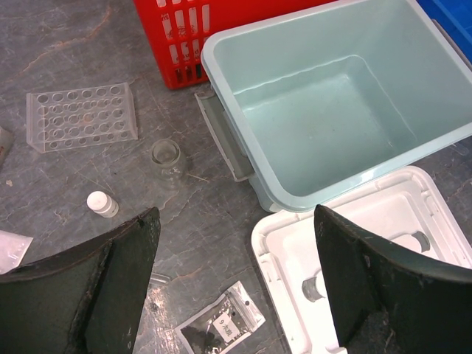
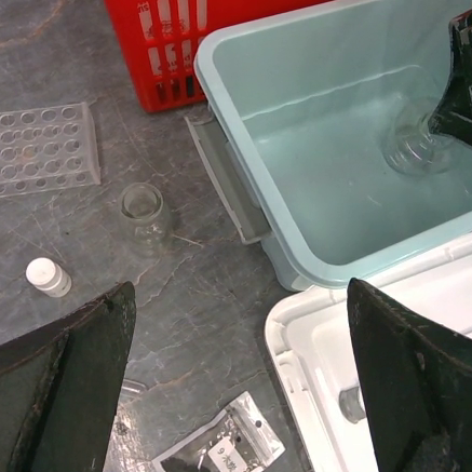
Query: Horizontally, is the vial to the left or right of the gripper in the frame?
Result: left
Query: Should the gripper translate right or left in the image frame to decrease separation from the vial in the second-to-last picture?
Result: left
